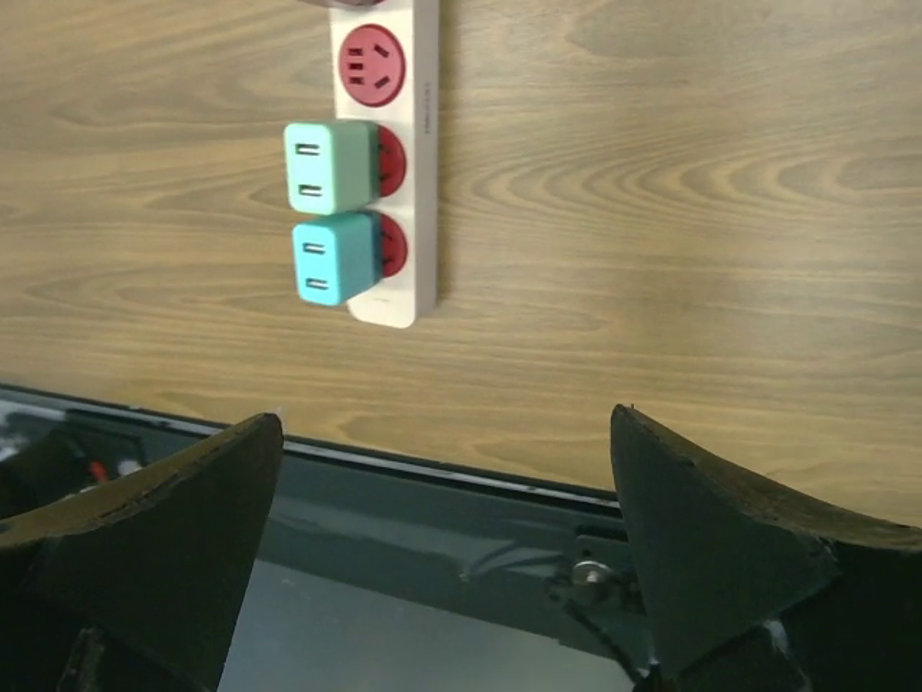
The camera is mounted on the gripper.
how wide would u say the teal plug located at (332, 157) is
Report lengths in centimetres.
4.4 cm, roughly.
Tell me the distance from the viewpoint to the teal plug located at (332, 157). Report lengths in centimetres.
Estimated at 25.2 cm.
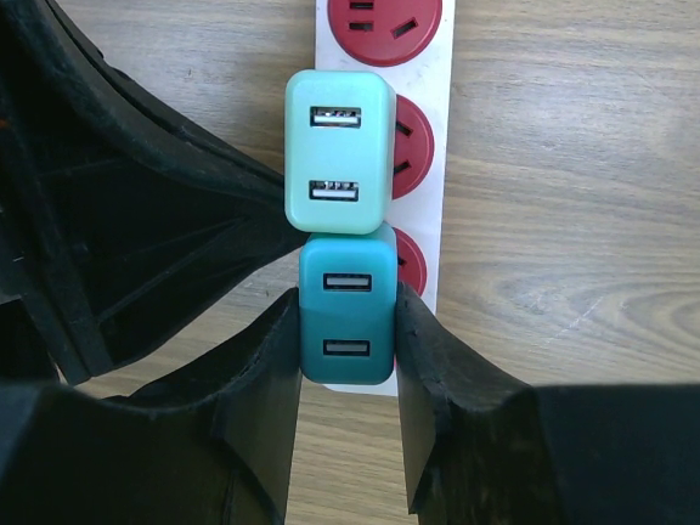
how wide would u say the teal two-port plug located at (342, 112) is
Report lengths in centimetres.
2.5 cm, roughly.
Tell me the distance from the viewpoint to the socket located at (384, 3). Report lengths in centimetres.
Estimated at 14.2 cm.
